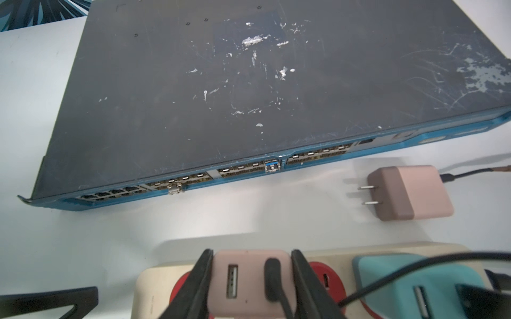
Q: Along the tool's pointing axis, how far past the tip is the grey switch seen at (248, 82) (centimetres)? Round it.
A: 13 cm
Q: Give me the in-plane correction for aiming the gripper at the grey switch seen at (248, 82). Measure in centimetres. Round it.
A: left by 0 cm and up by 7 cm
